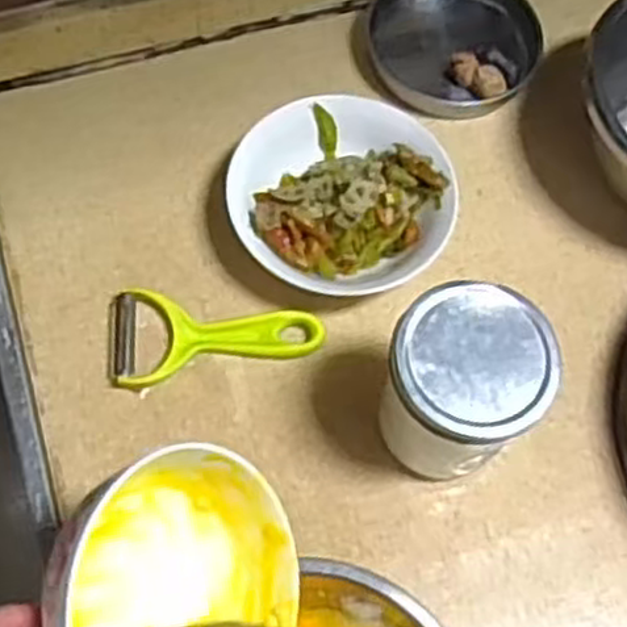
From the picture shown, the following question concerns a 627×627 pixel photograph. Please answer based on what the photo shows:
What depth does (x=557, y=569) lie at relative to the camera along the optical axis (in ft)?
1.915

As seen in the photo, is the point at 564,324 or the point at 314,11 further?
the point at 314,11

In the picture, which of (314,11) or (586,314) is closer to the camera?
(586,314)

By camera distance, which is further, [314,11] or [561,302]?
[314,11]

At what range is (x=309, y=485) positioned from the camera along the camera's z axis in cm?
59.1

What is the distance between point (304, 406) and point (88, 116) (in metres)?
0.279

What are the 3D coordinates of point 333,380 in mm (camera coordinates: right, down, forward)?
(12, 43, 617)

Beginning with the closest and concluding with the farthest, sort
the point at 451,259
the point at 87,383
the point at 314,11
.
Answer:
the point at 87,383 → the point at 451,259 → the point at 314,11

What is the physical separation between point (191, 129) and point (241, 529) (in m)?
0.344

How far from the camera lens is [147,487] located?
0.436 m

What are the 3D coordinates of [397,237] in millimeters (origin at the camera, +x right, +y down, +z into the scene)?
(56, -52, 637)

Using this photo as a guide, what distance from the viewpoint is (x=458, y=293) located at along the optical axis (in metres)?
0.510

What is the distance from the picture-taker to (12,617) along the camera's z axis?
0.393m

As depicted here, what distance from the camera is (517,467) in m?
0.606

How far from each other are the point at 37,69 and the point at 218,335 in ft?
0.850

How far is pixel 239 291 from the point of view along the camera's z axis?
2.132 ft

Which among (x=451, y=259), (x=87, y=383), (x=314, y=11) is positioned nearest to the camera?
(x=87, y=383)

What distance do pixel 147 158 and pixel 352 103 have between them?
15.5 centimetres

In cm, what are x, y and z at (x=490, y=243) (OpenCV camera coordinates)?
(12.6, -5.0, 67.4)

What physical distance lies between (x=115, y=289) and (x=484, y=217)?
0.268 m

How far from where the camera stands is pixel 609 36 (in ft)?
2.100

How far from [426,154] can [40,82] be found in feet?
0.988

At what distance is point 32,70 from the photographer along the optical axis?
692mm
